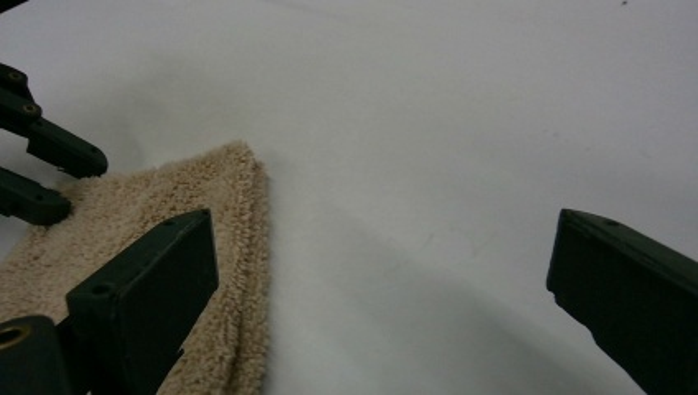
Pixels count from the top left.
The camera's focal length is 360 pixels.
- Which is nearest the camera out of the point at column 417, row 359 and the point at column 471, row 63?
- The point at column 417, row 359.
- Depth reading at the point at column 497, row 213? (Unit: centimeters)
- 15.1 cm.
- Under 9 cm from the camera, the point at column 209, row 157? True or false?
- False.
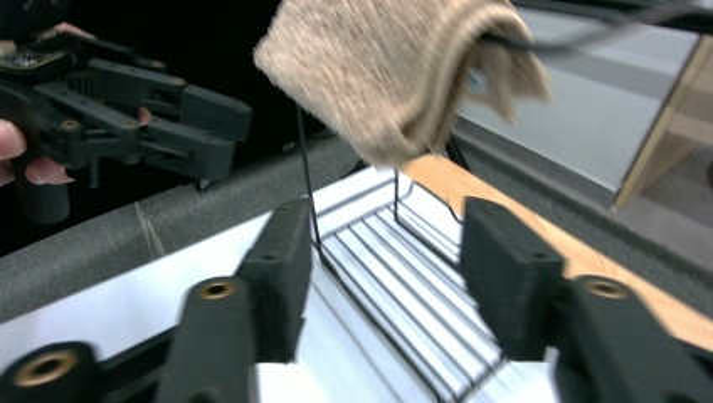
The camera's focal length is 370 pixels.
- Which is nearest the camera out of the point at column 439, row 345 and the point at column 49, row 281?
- The point at column 439, row 345.
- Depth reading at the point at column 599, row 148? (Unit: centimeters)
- 125.0 cm.
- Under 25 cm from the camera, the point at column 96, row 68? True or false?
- True.
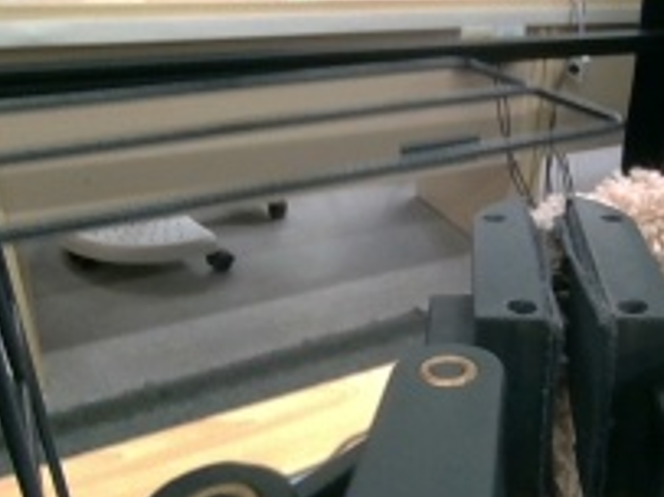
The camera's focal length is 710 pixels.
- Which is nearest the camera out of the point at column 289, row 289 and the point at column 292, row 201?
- The point at column 289, row 289.
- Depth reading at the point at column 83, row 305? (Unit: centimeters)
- 180.3 cm.
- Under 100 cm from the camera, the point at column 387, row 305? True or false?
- False.
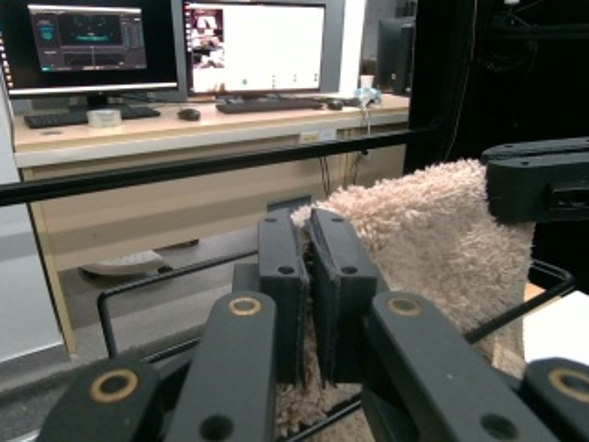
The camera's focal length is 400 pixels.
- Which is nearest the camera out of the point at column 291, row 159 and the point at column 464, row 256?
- The point at column 464, row 256.
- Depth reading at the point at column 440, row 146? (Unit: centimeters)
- 148.3 cm.
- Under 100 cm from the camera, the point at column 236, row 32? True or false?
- False.
